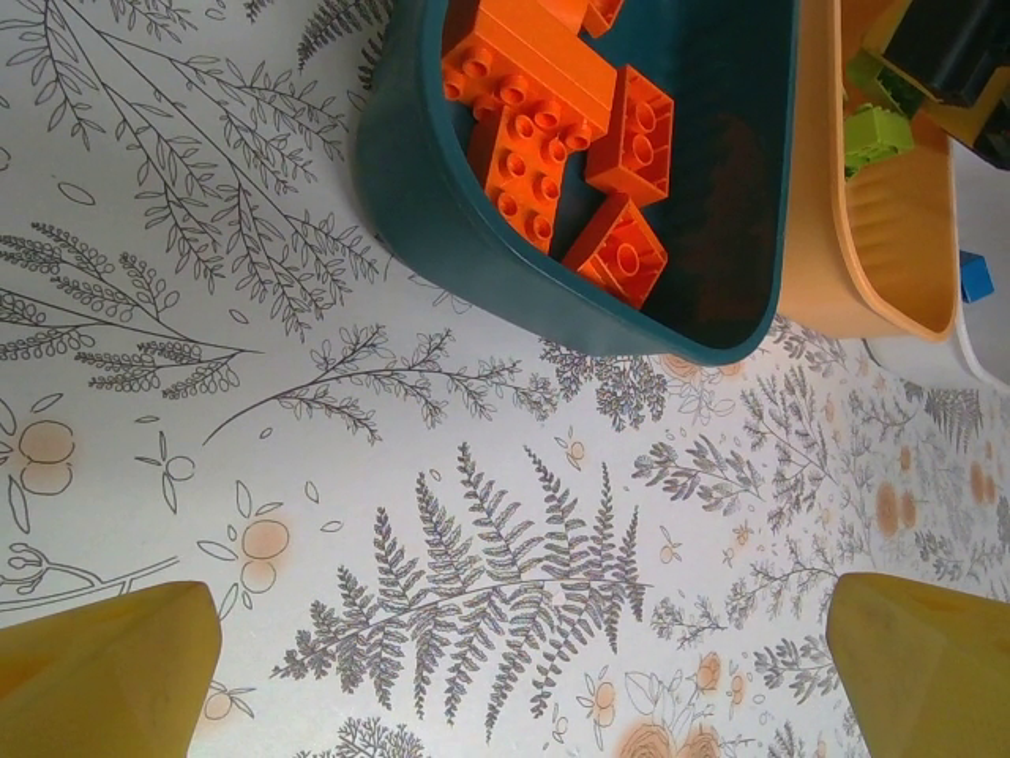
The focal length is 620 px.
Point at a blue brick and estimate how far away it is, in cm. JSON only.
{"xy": [974, 277], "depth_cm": 45.1}
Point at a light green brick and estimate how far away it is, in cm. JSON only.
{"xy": [876, 135], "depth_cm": 33.5}
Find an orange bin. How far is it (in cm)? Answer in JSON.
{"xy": [884, 269], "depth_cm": 40.6}
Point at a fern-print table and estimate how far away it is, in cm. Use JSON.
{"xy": [395, 521], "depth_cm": 19.7}
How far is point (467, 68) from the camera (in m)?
0.204
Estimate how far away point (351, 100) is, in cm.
20.1
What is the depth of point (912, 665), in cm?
7.5
